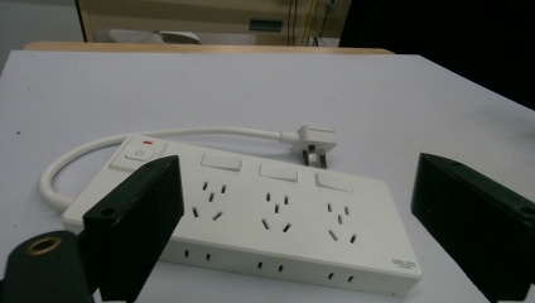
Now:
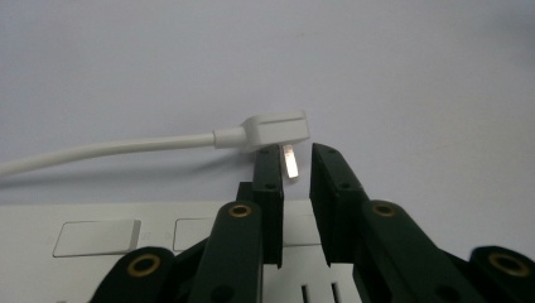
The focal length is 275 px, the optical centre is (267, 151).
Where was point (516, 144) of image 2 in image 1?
hidden
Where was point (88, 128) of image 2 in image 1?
[202, 126]
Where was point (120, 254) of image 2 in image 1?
[232, 170]
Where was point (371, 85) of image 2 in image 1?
[381, 134]
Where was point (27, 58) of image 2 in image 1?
[168, 88]
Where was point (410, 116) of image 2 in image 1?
[407, 155]
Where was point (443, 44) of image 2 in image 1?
[438, 120]
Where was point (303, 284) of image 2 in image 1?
[328, 203]
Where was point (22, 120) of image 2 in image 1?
[166, 117]
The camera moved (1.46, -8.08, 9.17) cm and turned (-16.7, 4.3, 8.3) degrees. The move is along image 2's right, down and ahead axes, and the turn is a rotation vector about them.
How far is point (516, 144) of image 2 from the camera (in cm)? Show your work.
Match in image 1: hidden, so can't triangulate
Estimated depth ≈ 21.6 cm
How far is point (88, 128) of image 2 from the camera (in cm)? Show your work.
Match in image 1: (202, 126)
Lens distortion: small
Without the rotation = (202, 126) rotated by (16.7, -4.3, -8.3) degrees = (165, 52)
Parallax in x = 165 − 88 = 77 px
Pixels from centre = 165 − 267 = -102 px
Depth = (focal length × move right − pixels from centre × move ahead) ÷ parallax = (275 × 1.46 − (-102) × 9.17) ÷ 77 = (401.5 − (-935.34)) ÷ 77 = 1336.84 ÷ 77 = 17.4 cm
